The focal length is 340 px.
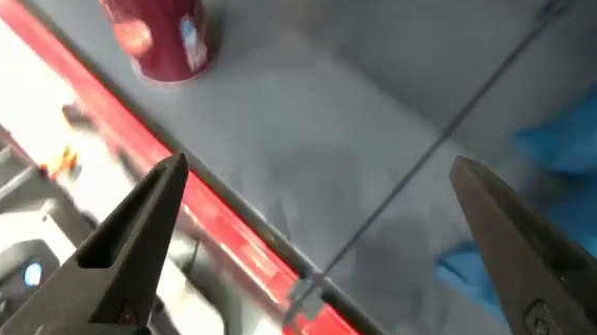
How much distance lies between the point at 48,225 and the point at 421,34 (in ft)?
1.325

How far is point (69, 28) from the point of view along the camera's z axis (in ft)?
0.927

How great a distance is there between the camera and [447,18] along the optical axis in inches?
12.27

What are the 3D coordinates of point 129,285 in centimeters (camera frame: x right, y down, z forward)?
(-3.8, 2.7, 7.7)

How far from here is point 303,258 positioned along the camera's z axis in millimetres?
219

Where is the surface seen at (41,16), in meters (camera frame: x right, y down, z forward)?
(-0.214, -0.126, 0.287)

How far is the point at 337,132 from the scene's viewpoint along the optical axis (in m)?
0.258

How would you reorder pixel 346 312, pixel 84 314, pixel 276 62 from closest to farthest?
pixel 84 314 → pixel 346 312 → pixel 276 62

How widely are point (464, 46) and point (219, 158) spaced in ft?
0.752

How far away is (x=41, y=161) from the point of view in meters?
0.386

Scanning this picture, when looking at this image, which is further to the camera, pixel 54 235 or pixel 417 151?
pixel 54 235

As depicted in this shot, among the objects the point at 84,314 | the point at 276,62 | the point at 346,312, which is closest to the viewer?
the point at 84,314

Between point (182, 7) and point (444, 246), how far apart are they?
0.736ft

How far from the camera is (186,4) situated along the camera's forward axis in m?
0.211

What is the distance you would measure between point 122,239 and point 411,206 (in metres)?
0.195

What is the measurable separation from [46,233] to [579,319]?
418mm

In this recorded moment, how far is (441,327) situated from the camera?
8.11 inches

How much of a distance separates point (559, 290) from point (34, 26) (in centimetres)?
37.2

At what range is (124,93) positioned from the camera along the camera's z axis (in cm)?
26.1

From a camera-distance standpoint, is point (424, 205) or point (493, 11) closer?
point (424, 205)

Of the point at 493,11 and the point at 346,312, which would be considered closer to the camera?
the point at 346,312

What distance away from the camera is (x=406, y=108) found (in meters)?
0.270

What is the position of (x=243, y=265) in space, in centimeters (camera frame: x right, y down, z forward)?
(-3.8, 6.9, 23.9)
